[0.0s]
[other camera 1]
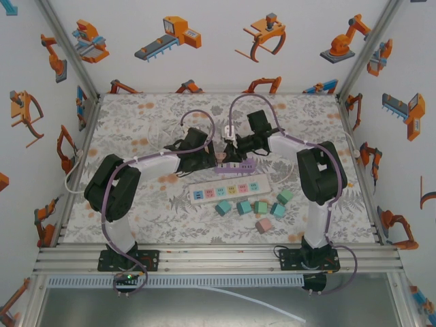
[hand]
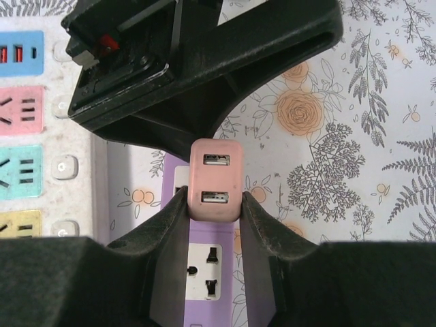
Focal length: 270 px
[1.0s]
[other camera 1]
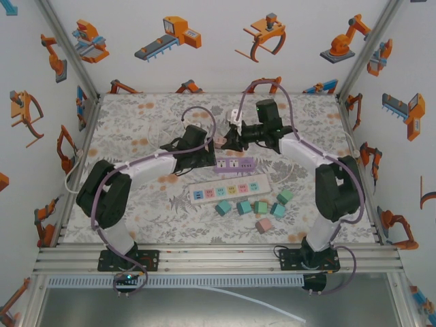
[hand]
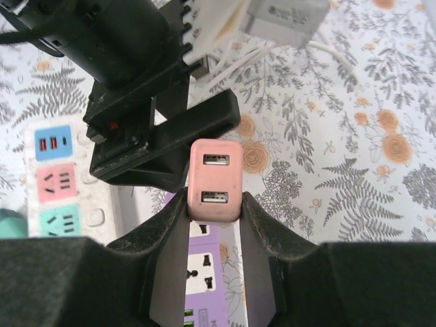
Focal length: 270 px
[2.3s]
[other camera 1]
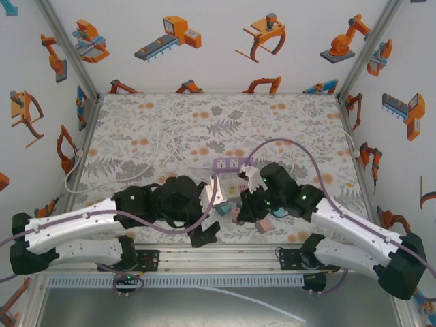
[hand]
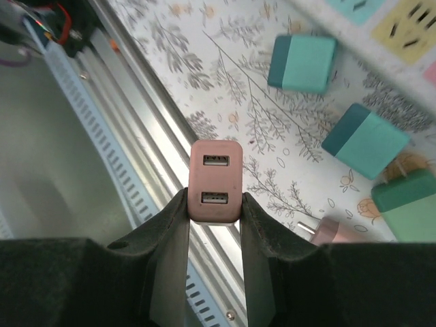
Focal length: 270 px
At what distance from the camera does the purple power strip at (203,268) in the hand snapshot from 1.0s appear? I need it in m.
0.248 m
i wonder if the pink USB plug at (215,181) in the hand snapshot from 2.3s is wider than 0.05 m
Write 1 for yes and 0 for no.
0
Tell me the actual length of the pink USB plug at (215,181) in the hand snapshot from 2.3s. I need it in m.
0.041 m
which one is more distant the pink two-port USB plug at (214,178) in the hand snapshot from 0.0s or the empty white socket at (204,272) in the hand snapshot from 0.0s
the empty white socket
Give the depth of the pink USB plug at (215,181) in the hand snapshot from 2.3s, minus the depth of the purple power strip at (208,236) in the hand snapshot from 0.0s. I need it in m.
-0.044 m
